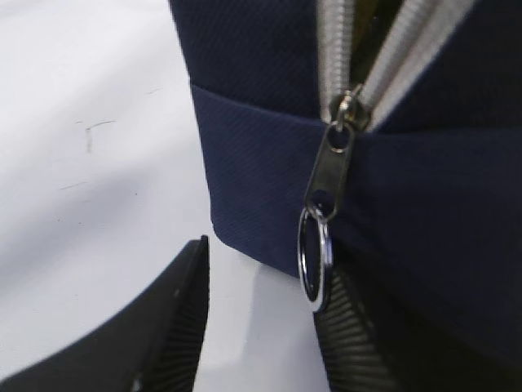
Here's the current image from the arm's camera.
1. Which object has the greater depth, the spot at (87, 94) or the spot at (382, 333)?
the spot at (87, 94)
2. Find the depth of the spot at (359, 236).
113mm
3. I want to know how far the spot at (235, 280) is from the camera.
189mm
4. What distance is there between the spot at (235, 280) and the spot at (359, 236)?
91mm
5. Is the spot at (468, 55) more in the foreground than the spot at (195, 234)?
yes
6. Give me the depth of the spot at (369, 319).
76mm
